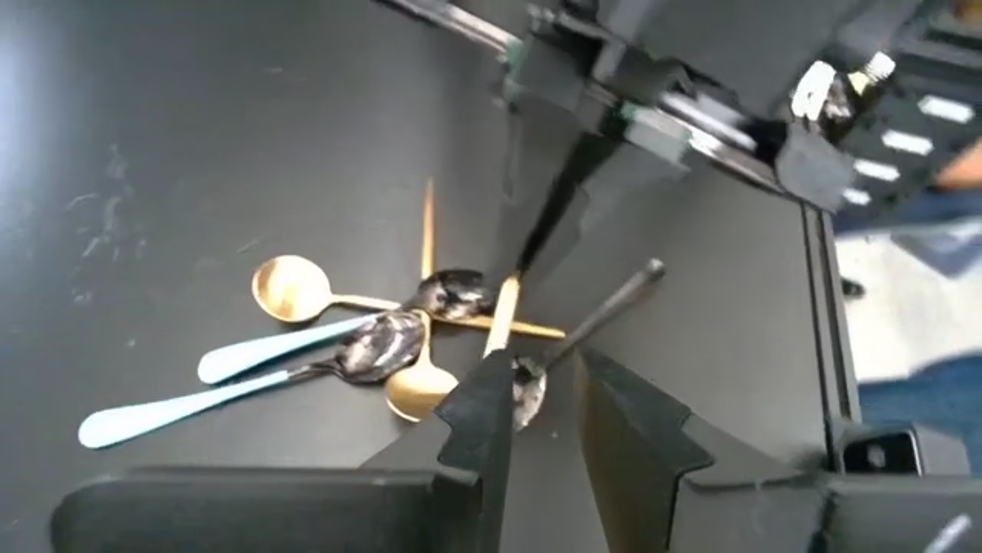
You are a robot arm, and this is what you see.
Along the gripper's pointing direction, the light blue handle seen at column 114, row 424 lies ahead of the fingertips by eleven centimetres.
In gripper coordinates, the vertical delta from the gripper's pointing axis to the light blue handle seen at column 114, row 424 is nine centimetres down.
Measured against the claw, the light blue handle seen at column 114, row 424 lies left.
